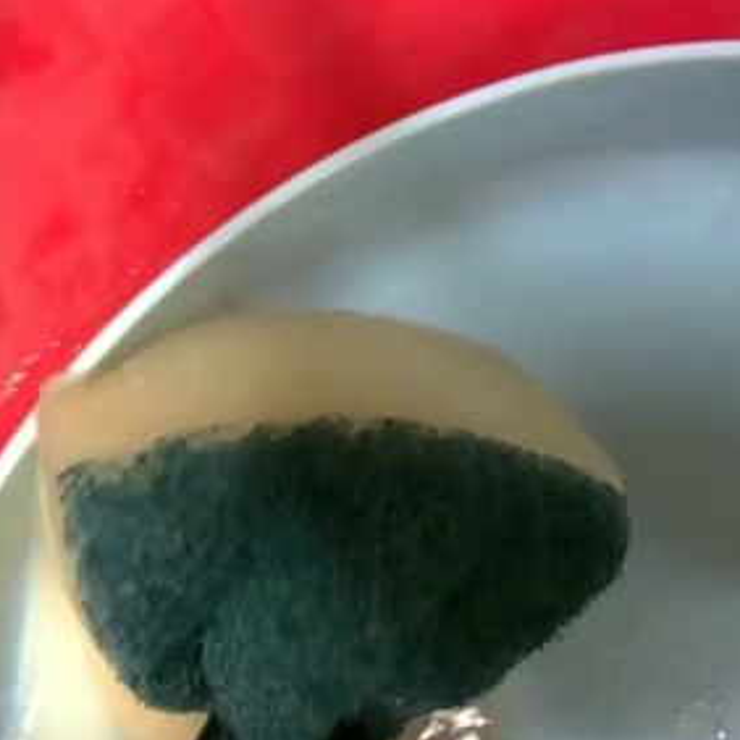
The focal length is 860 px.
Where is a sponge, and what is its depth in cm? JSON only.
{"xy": [339, 520], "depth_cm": 8.4}
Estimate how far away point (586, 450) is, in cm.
10.5
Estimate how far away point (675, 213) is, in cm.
9.8
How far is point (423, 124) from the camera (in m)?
0.09
